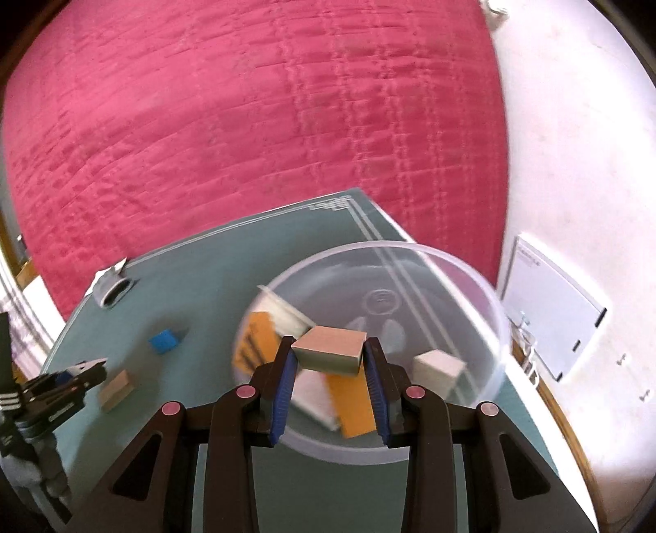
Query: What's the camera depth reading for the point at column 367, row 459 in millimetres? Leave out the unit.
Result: 109
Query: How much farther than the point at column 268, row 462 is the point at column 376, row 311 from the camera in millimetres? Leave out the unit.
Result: 98
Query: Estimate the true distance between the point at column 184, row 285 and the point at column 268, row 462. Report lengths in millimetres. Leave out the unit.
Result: 315
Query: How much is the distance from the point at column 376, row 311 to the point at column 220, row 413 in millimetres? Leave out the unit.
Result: 195
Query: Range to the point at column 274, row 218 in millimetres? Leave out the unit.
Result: 497
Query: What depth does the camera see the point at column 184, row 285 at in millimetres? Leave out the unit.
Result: 362
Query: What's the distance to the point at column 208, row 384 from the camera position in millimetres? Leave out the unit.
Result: 207
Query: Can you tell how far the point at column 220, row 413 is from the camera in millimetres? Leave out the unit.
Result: 62
